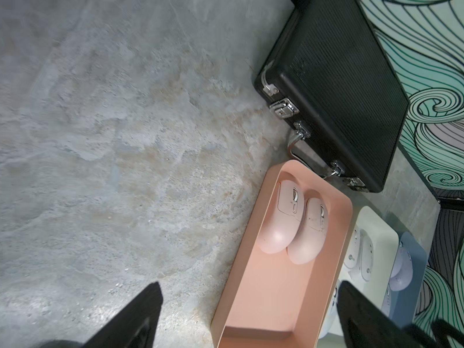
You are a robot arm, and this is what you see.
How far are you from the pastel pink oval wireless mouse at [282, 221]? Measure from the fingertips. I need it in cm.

19.6 cm

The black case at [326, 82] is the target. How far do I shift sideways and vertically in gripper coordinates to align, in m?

0.110 m to the right and 0.076 m up

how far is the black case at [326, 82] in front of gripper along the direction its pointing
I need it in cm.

24.1 cm

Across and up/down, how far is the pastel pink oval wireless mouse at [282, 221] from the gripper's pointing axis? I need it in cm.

4.9 cm to the right and 9.4 cm down

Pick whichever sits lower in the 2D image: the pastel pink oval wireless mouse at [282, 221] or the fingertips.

the fingertips

